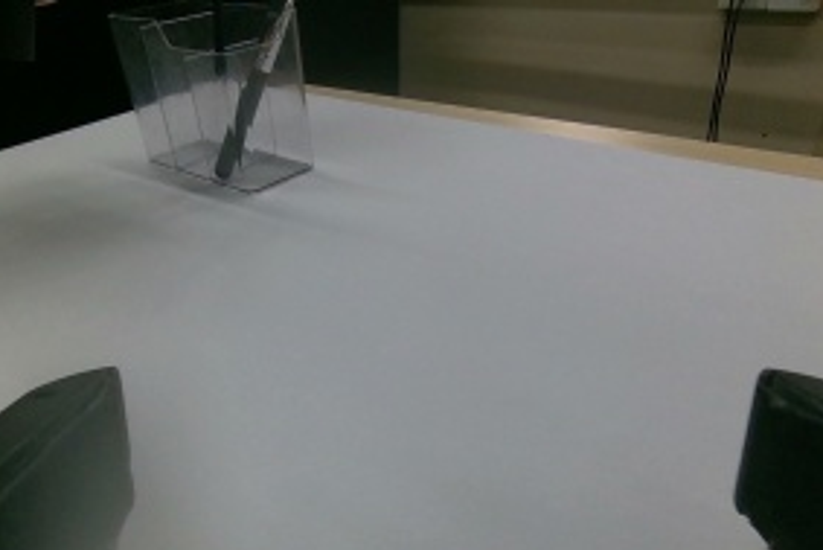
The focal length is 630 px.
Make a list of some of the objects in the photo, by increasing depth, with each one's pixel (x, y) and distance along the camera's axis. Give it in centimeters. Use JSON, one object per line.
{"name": "gray pen", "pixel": [251, 94], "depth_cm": 38.1}
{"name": "clear plastic pen holder", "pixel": [187, 68], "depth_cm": 38.1}

